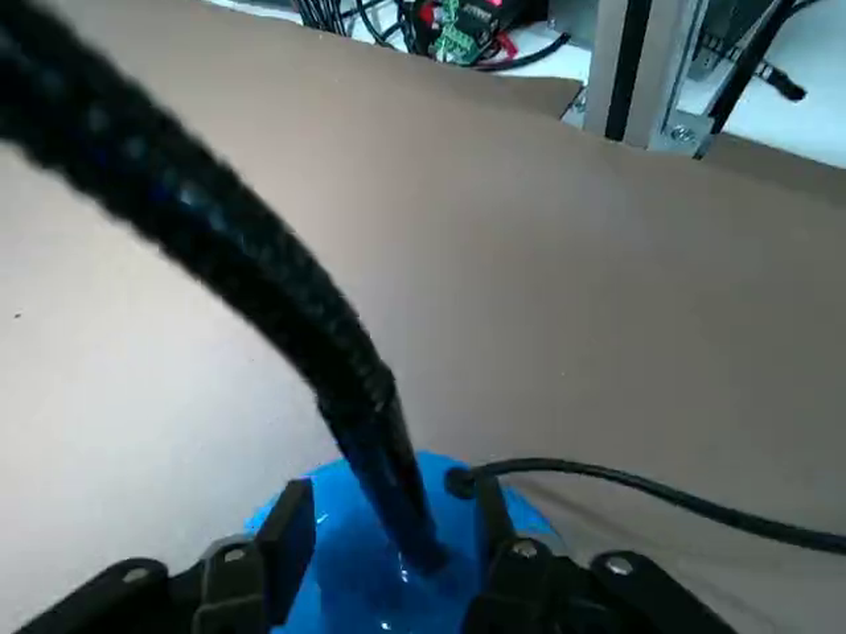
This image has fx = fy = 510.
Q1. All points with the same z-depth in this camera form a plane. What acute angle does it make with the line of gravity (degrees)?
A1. 56

